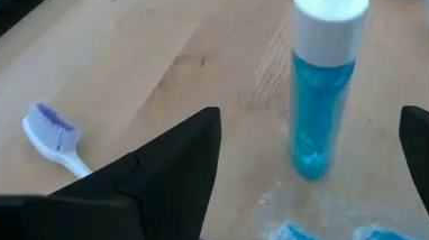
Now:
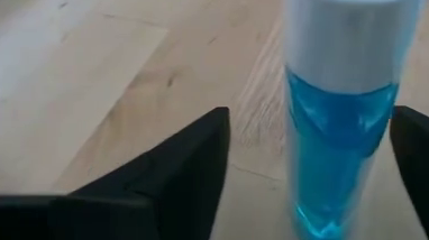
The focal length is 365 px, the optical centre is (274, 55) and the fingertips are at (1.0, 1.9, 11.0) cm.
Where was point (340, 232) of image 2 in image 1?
[322, 161]
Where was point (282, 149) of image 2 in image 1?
[285, 111]
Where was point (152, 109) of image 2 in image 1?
[190, 82]
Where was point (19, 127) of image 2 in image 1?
[95, 90]
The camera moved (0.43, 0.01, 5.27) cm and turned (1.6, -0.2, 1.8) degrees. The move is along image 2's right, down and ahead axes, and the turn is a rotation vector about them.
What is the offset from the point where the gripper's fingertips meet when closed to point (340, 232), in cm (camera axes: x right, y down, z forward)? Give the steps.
Match in image 1: (322, 161)
Lens distortion: small
With the camera's turn undone = (322, 161) rotated by (-1.6, 0.2, -1.8) degrees = (327, 171)
Parallax in y = 171 - 232 = -61 px
Pixels from centre = 171 - 55 = 116 px
Depth = (focal length * move down - pixels from centre * move ahead) / parallax = (365 * 0.01 - 116 * 5.27) / (-61) = (3.65 - 611.32) / (-61) = -607.67 / (-61) = 10.0 cm
Right of the camera = (x - centre x) * depth / focal length = (340 - 274) * 10.0 / 365 = 1.8 cm
Down from the camera = (y - centre y) * depth / focal length = (232 - 55) * 10.0 / 365 = 4.8 cm
From the fingertips = (right, down, depth) - fingertips = (1.8, 4.8, 10.0) - (1.0, 1.9, 11.0) = (0.8, 2.9, -1.0) cm
Between the fingers? no
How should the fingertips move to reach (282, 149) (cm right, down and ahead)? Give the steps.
Match in image 1: (285, 111)
Lens distortion: small
With the camera's turn undone = (285, 111) rotated by (-1.6, 0.2, -1.8) degrees = (288, 121)
Parallax in y = 121 - 149 = -28 px
Pixels from centre = 121 - 55 = 66 px
Depth = (focal length * move down - pixels from centre * move ahead) / parallax = (365 * 0.01 - 66 * 5.27) / (-28) = (3.65 - 347.82) / (-28) = -344.17 / (-28) = 12.3 cm
Right of the camera = (x - centre x) * depth / focal length = (282 - 274) * 12.3 / 365 = 0.3 cm
Down from the camera = (y - centre y) * depth / focal length = (149 - 55) * 12.3 / 365 = 3.2 cm
From the fingertips = (right, down, depth) - fingertips = (0.3, 3.2, 12.3) - (1.0, 1.9, 11.0) = (-0.7, 1.3, 1.3) cm
Between the fingers? maybe
